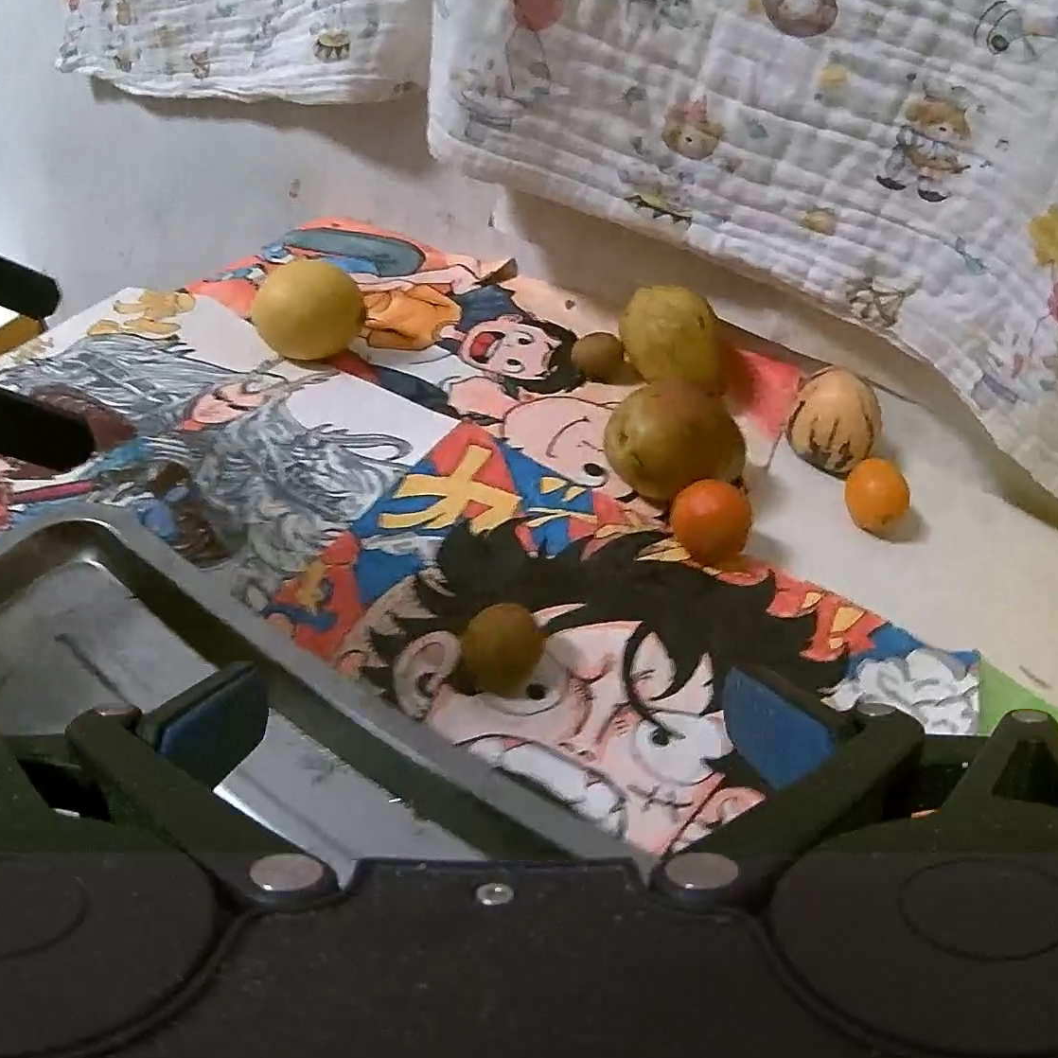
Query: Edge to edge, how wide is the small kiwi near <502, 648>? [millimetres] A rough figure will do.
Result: 28 millimetres
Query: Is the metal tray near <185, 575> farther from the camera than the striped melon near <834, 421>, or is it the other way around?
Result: the striped melon
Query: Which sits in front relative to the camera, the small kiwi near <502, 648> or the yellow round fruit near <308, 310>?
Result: the small kiwi
